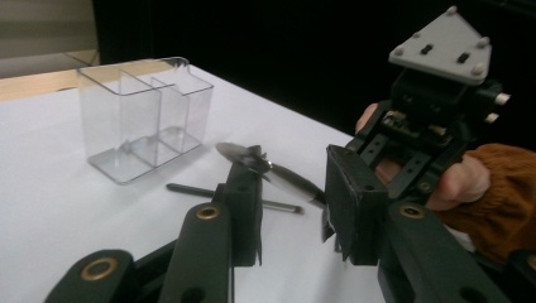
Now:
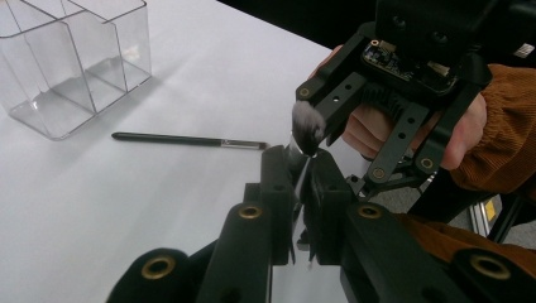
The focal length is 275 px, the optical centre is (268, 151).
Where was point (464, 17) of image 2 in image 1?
moved
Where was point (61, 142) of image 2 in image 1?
[124, 186]
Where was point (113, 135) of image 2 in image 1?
[167, 185]
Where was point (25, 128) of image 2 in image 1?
[97, 173]
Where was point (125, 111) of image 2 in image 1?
[178, 169]
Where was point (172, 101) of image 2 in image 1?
[218, 165]
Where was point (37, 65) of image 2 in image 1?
[131, 118]
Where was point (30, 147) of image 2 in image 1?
[99, 187]
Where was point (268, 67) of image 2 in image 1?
[299, 146]
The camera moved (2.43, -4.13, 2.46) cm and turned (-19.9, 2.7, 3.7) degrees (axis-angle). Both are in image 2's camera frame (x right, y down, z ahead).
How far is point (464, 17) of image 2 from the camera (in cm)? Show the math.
Match in image 1: it moved, so can't triangulate
Estimated depth: about 12.0 cm
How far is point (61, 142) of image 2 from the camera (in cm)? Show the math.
Match in image 1: (124, 186)
Lens distortion: small
With the camera's turn undone = (124, 186) rotated by (19.9, -2.7, -3.7) degrees = (105, 99)
Disparity in x = 105 - 61 = 44 px
Pixels from centre = 105 - 268 = -163 px
Depth = (focal length * move right - pixels from centre * move ahead) / disparity = (275 * 2.43 - (-163) * 2.46) / 44 = (668.25 - (-400.98)) / 44 = 1069.23 / 44 = 24.3 cm
